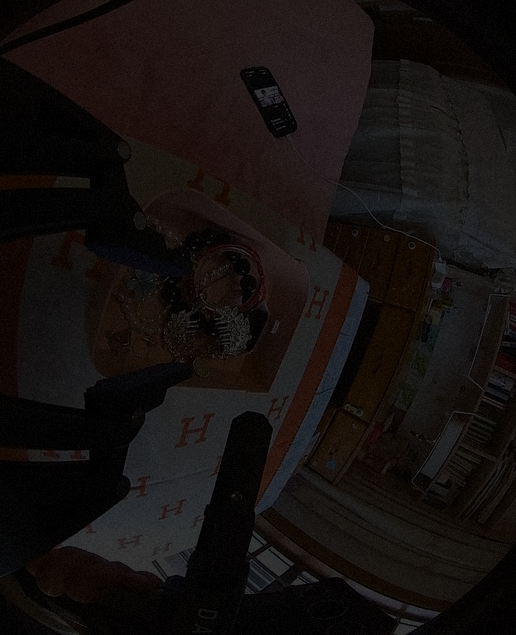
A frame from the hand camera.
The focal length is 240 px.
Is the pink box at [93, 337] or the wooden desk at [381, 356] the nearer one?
The pink box.
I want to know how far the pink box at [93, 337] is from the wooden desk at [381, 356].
101 cm.
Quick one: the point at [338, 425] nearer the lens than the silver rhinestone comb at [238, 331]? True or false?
False.
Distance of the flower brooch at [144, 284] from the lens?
15 cm.
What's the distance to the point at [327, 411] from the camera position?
99 cm.
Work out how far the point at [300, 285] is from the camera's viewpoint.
24 cm.
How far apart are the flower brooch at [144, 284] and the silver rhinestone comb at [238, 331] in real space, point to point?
8 cm.
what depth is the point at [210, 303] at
18 cm.
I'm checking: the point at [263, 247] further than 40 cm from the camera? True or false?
False.
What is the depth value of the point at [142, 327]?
18 cm.
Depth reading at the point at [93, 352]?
12 cm.
